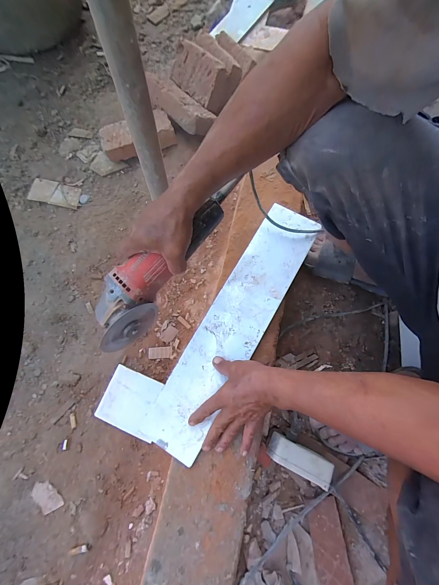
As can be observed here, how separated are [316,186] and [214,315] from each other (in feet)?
0.877

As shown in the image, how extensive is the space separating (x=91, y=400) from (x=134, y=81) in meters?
0.576

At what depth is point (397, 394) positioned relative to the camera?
245mm

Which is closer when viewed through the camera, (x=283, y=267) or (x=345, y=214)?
(x=345, y=214)

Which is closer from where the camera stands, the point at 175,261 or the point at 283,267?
the point at 175,261

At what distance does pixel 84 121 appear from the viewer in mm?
762

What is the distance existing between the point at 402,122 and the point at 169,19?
1.108 m

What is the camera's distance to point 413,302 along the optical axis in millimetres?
337

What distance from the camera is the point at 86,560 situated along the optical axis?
0.440 m

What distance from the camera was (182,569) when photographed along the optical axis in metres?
0.373

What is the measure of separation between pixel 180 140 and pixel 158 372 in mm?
598

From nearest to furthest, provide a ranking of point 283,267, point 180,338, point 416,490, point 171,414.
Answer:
point 416,490, point 171,414, point 283,267, point 180,338

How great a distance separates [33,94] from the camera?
0.789 meters

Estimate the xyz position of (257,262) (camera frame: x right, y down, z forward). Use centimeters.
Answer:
(7.3, -5.9, 48.6)

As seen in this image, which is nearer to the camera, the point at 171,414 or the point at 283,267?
the point at 171,414

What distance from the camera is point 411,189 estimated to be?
0.269m

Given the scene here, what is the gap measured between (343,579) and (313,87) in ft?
2.402

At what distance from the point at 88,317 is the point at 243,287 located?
370 millimetres

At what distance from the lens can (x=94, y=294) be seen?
59.5cm

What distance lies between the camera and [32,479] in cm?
48.1

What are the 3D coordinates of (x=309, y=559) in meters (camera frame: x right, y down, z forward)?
(0.162, 0.478, 0.447)

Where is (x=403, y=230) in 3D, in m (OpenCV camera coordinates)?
(0.210, -0.070, 0.285)

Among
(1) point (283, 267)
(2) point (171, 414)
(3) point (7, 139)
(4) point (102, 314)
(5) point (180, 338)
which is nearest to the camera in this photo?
(4) point (102, 314)
